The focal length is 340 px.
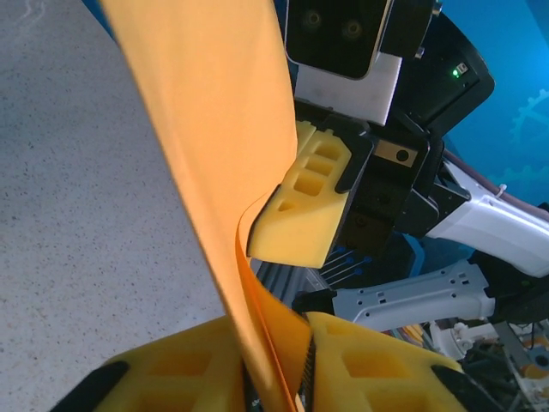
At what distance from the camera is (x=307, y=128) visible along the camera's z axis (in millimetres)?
148

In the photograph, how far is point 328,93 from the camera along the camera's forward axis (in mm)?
173

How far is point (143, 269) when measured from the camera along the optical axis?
1.431 ft

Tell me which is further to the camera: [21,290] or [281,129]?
[21,290]

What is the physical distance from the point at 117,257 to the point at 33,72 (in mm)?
285

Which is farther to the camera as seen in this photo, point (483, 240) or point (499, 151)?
point (499, 151)

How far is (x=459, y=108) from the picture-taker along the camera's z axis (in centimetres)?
22.7

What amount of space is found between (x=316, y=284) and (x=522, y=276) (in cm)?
47.0

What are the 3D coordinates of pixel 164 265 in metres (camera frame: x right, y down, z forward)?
(-0.154, 0.084, 0.467)

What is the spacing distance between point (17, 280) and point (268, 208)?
324 millimetres

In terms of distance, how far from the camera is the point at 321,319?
8.1 centimetres

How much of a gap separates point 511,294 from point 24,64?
68.6cm

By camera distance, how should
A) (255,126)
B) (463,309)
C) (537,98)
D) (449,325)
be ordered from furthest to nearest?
(449,325), (537,98), (463,309), (255,126)

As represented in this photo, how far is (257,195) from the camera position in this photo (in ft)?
0.36

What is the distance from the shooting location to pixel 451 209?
0.28 meters

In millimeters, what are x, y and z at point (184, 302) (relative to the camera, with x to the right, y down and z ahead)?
(-125, 134, 461)

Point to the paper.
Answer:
(214,129)

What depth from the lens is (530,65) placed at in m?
0.47
